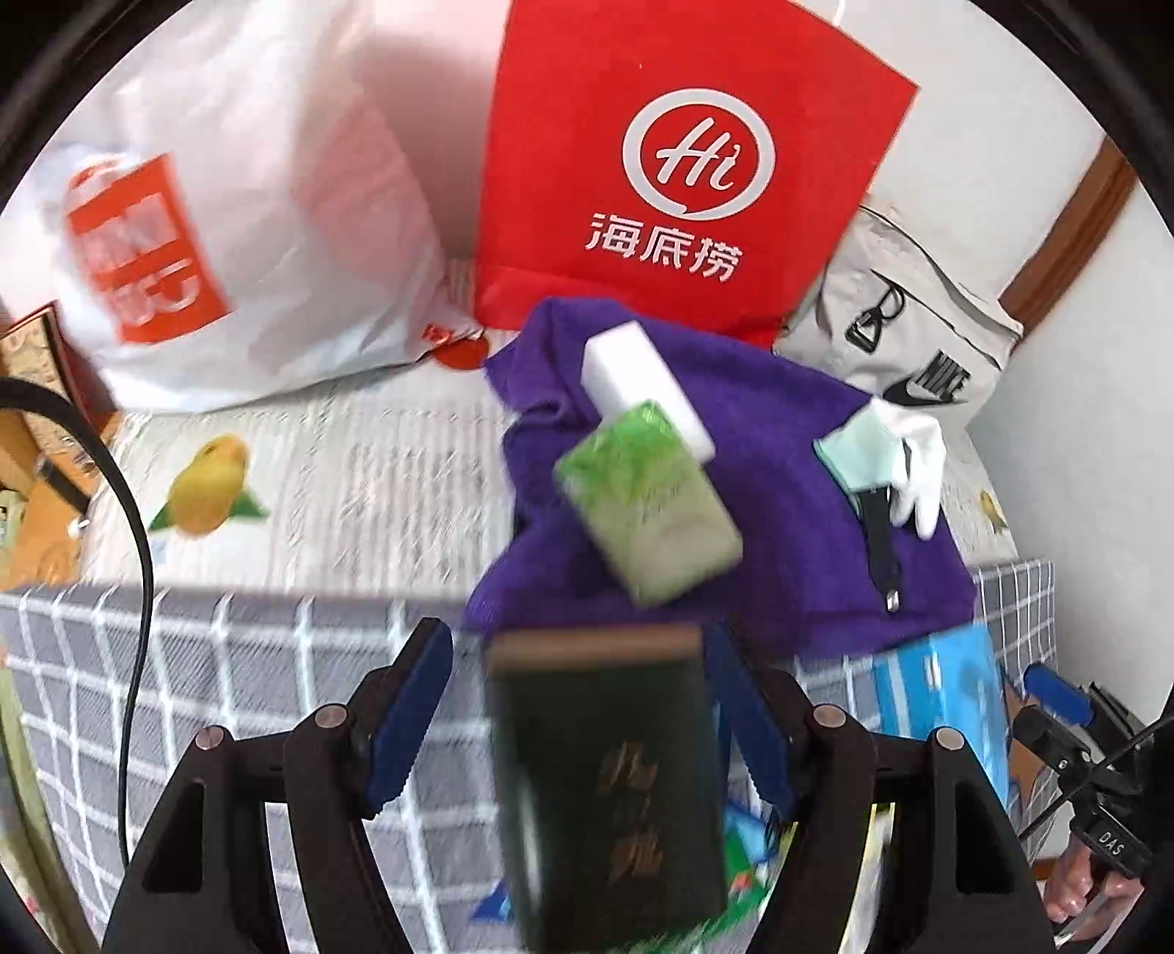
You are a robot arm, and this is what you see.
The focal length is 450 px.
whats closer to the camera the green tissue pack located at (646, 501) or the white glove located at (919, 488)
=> Measured from the camera, the closer of the green tissue pack located at (646, 501) and the white glove located at (919, 488) is the green tissue pack.
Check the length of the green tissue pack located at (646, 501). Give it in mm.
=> The longest measurement of the green tissue pack located at (646, 501) is around 77 mm.
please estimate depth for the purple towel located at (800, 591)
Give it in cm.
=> The purple towel located at (800, 591) lies at roughly 24.2 cm from the camera.
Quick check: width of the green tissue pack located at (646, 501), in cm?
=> To fit around the green tissue pack located at (646, 501), the fingers should spread 5.4 cm.
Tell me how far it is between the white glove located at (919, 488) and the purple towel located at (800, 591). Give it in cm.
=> Taking depth into account, the white glove located at (919, 488) and the purple towel located at (800, 591) are 14.2 cm apart.
